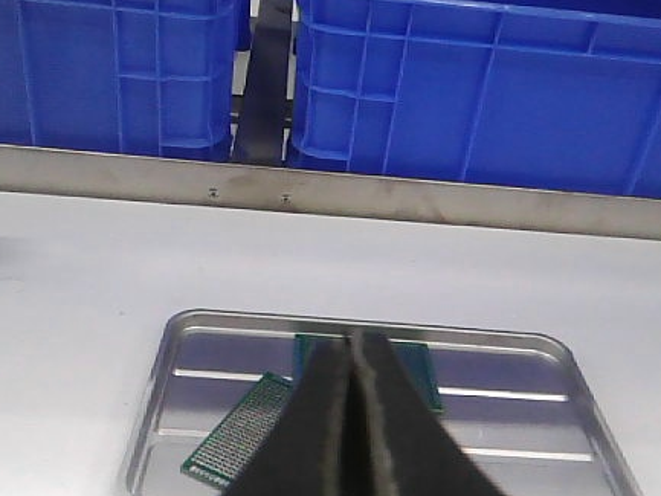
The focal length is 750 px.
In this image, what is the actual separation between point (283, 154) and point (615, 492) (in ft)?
1.149

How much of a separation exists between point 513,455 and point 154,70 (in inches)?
13.93

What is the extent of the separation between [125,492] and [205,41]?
31.5 cm

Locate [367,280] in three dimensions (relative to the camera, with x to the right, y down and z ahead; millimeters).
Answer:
(25, 22, 519)

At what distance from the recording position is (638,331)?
1.637ft

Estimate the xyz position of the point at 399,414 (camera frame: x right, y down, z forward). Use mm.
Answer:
(8, 19, 90)

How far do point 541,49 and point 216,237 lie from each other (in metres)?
0.269

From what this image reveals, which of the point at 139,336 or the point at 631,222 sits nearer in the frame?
the point at 139,336

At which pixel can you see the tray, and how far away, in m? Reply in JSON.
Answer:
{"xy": [556, 444], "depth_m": 0.391}

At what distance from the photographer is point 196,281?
496 mm

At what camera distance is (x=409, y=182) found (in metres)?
0.592

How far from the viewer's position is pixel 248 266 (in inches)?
20.43

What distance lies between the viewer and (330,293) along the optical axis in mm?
500

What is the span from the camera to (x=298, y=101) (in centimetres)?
58.7

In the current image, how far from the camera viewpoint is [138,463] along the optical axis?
0.354m

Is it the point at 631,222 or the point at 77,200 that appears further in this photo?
the point at 631,222

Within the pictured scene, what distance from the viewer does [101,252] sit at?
1.692 feet

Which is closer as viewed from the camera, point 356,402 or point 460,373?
point 356,402
